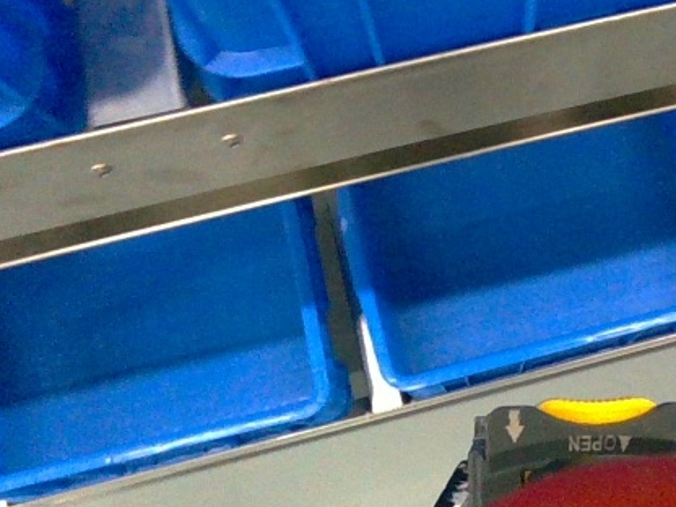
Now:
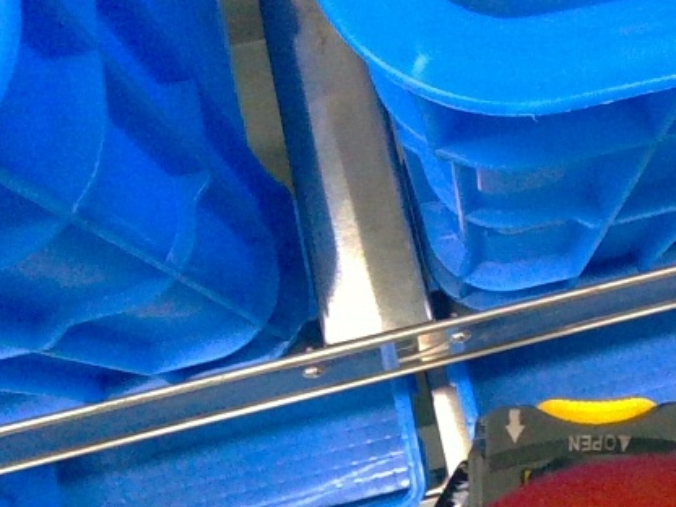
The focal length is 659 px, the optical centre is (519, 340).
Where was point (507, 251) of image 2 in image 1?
[235, 34]
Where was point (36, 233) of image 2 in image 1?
out of view
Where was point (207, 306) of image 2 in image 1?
out of view
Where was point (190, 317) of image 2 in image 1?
out of view
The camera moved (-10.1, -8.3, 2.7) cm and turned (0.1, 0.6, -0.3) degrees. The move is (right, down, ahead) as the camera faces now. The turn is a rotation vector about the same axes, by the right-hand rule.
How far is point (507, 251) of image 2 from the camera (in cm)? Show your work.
Same point in image 1: (235, 34)
Lens distortion: small
With the camera's turn undone = (235, 34) rotated by (-0.1, -0.6, 0.3) degrees = (229, 32)
Parallax in x = 229 - 507 = -278 px
Pixels from centre = 229 - 519 = -290 px
Depth = (focal length * move right - pixels from centre * move ahead) / parallax = (659 * (-10.1) - (-290) * 2.7) / (-278) = (-6655.9 - (-783)) / (-278) = -5872.9 / (-278) = 21.1 cm
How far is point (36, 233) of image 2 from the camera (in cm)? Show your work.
Same point in image 1: out of view, so can't triangulate
Depth ~ 11.5 cm
